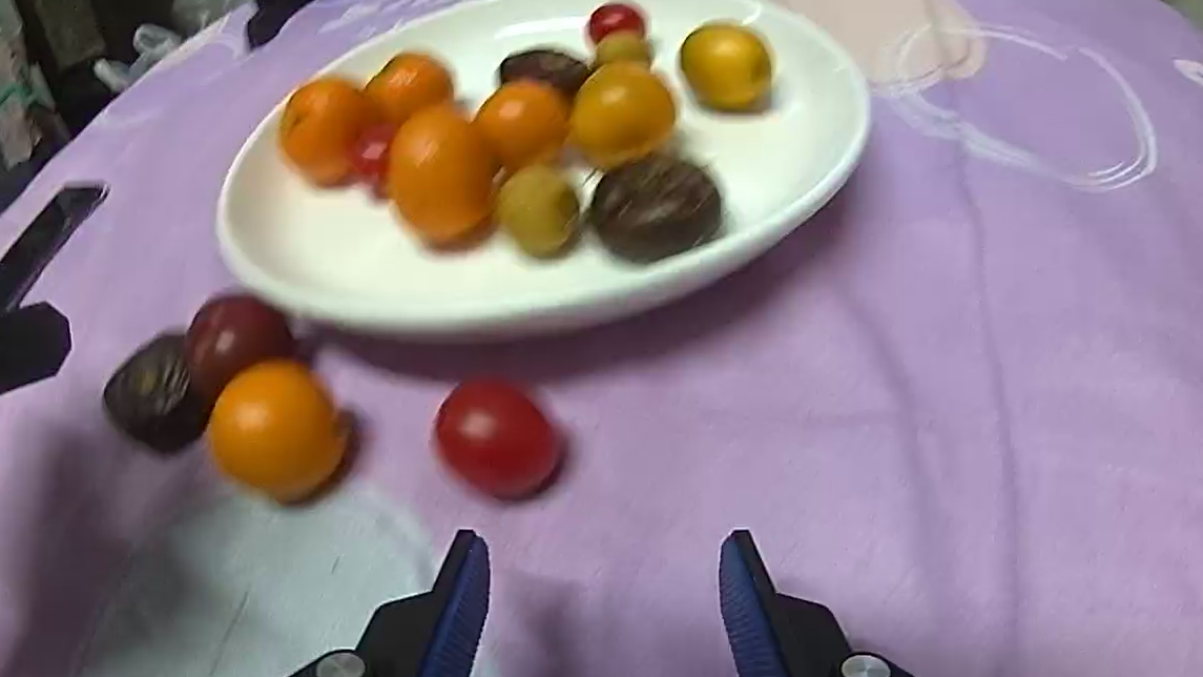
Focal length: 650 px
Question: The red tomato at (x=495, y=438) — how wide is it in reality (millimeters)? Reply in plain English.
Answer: 34 mm wide.

